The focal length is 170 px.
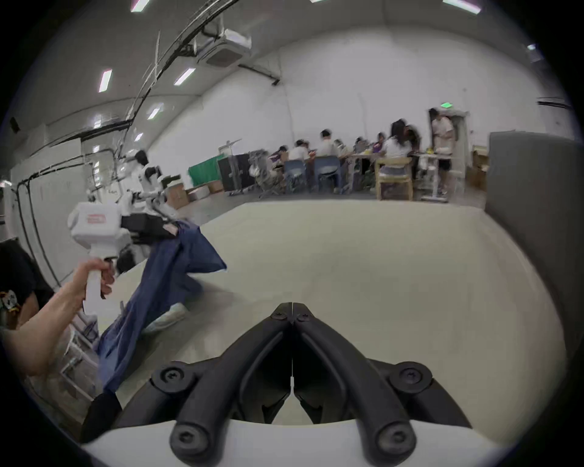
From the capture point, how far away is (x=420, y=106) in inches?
129.78

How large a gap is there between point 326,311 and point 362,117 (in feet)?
19.05

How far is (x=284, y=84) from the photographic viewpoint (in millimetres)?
4584

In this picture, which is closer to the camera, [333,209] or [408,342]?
[408,342]

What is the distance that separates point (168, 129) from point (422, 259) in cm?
1166.0

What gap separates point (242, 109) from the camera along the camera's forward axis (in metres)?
5.58

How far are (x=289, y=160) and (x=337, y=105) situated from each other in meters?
3.16

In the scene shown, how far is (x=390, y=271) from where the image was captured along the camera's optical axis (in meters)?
0.46

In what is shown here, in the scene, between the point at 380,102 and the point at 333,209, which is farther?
the point at 380,102

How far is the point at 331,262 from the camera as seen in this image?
571 mm

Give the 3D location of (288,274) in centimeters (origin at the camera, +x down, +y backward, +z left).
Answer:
(13.1, -55.5, 1.0)

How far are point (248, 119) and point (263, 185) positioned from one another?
3962mm

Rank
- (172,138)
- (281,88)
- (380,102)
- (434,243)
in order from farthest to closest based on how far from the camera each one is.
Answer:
(172,138), (281,88), (380,102), (434,243)

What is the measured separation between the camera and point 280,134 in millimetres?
5585

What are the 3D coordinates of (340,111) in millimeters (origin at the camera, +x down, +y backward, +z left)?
(-3858, -4440, -1524)

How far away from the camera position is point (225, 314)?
1.401 ft

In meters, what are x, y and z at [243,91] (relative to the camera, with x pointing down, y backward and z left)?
(-5.644, -5.184, 1.901)

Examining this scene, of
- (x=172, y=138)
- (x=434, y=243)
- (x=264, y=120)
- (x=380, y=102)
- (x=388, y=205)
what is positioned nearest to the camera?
(x=434, y=243)

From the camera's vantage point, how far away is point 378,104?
151.78 inches

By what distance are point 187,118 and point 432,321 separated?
10523 millimetres

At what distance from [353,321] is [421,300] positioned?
189 millimetres

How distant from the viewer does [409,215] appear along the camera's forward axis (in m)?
0.79
